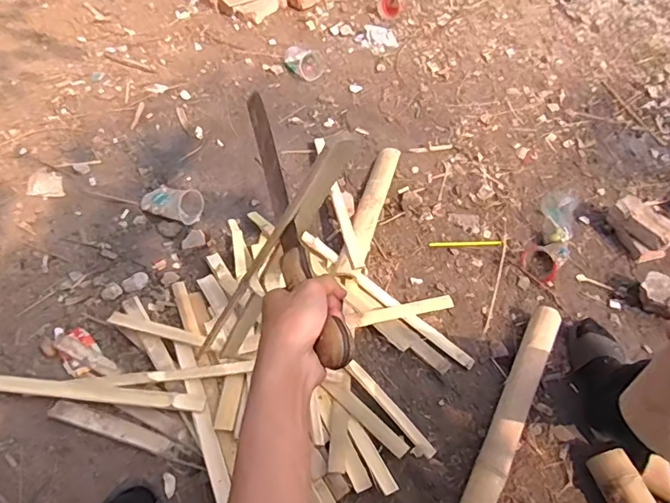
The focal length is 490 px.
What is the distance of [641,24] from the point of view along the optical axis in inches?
81.78

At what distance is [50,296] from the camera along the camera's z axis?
45.54 inches

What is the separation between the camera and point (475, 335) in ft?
3.732

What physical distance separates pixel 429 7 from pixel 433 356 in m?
1.654

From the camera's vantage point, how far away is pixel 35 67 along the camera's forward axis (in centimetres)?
173.0

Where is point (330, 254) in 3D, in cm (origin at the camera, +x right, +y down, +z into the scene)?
(-0.8, 0.7, 122.9)

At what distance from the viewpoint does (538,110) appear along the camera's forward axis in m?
1.722

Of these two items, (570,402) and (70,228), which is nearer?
(570,402)

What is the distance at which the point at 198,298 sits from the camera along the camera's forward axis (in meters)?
1.163

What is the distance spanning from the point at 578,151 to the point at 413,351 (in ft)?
3.101

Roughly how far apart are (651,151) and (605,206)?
0.348m

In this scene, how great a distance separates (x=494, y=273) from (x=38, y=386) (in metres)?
1.054

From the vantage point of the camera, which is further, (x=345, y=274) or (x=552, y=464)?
(x=345, y=274)

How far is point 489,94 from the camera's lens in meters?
1.741

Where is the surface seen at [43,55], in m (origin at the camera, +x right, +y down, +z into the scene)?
(-0.998, -0.671, 1.772)

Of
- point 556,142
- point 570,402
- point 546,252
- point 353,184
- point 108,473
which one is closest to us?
point 108,473

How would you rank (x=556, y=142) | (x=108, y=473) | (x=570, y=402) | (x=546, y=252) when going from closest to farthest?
(x=108, y=473)
(x=570, y=402)
(x=546, y=252)
(x=556, y=142)

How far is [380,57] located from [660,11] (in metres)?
1.348

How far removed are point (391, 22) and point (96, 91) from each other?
1.129 metres

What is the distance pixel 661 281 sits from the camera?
1185 mm

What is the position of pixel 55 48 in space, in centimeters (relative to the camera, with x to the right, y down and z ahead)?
(-97.6, -70.8, 180.3)

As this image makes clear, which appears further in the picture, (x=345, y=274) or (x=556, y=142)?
(x=556, y=142)

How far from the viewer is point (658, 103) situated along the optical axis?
5.830 feet
